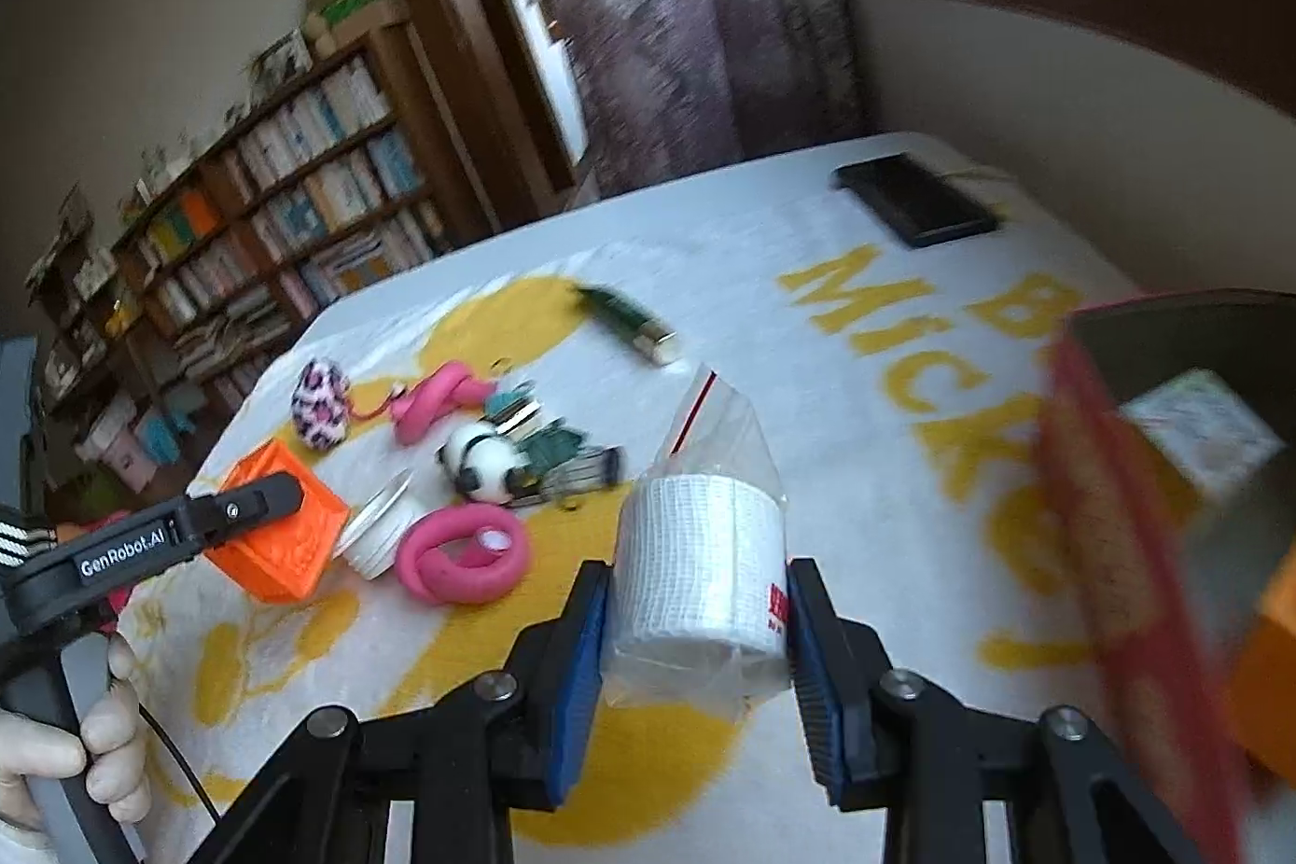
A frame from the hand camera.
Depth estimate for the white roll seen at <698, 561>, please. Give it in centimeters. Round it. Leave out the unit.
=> 10
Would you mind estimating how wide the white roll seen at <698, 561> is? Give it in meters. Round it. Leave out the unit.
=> 0.03
